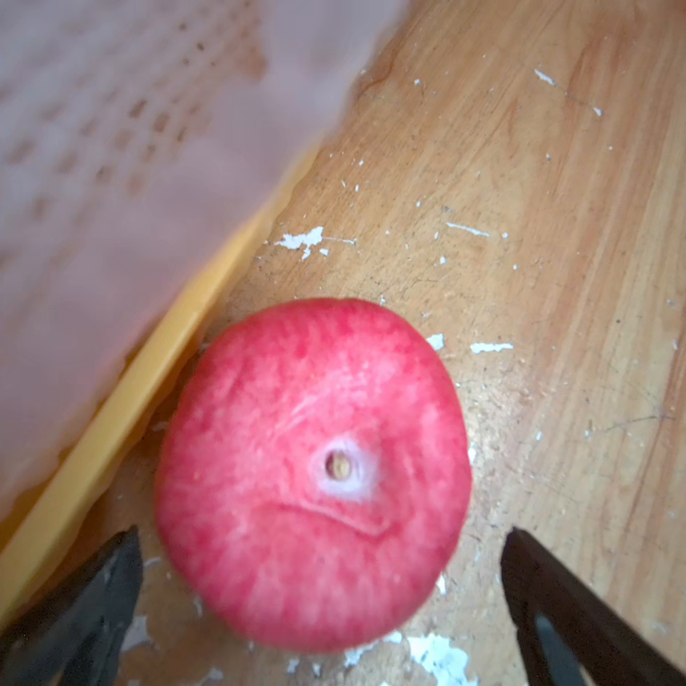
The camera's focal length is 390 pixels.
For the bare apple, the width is 2.4 inches.
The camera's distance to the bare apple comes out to 3.0 inches.
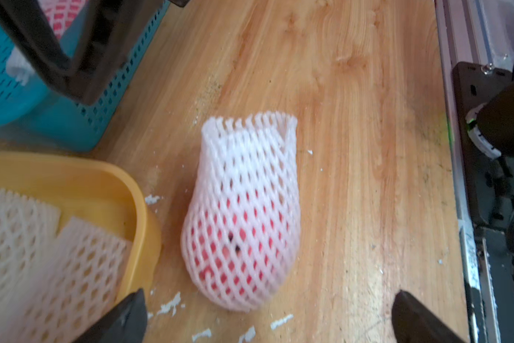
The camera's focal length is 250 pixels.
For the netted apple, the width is 2.7 inches.
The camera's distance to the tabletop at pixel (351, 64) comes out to 12.4 inches.
